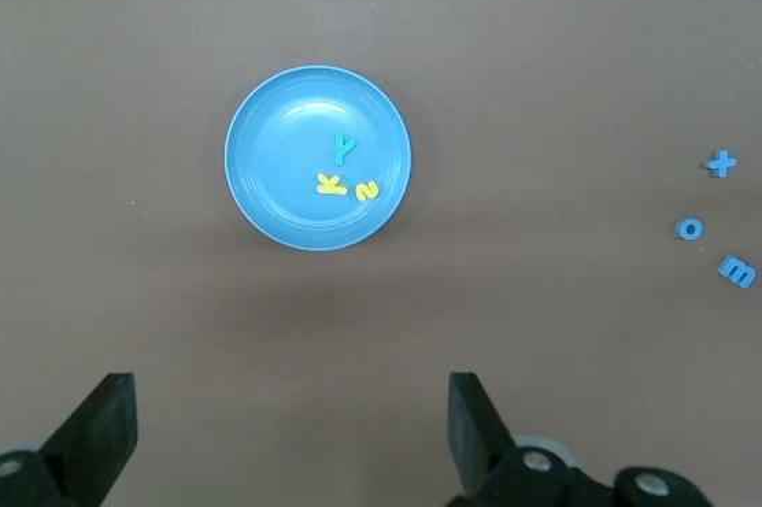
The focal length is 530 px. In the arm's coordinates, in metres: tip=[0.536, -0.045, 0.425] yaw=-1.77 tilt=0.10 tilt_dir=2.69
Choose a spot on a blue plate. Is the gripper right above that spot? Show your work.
Blue plate: pixel (318, 154)
Going straight down, the gripper lands at: (327, 171)
Error right in the image ≈ -0.009 m
Error up in the image ≈ 0.019 m
Image right, in the arm's axes = (cos(yaw), sin(yaw)) = (cos(-1.77), sin(-1.77)) = (-0.198, -0.980)
Image up, in the arm's axes = (-sin(yaw), cos(yaw)) = (0.980, -0.198)
Move = error right · image right + error up · image up = -0.009 · (-0.198, -0.980) + 0.019 · (0.980, -0.198) = (0.020, 0.005) m
Goal = tip + move = (0.536, -0.045) + (0.020, 0.005) = (0.556, -0.040) m
Length of the move = √(0.020² + 0.005²) = 0.021 m
Lined up (within 0.02 m)? 0.021 ≥ 0.02, so no
